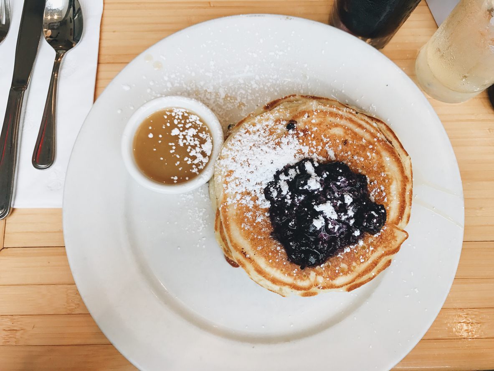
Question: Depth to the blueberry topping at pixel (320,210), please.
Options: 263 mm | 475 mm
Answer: 263 mm

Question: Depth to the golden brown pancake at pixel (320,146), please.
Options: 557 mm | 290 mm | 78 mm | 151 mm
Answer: 290 mm

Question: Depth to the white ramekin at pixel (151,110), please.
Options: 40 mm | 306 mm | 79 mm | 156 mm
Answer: 306 mm

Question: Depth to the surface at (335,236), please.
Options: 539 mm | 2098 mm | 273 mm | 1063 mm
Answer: 273 mm

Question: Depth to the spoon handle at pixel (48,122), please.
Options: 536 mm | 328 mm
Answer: 328 mm

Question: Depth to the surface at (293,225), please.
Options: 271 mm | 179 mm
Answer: 271 mm

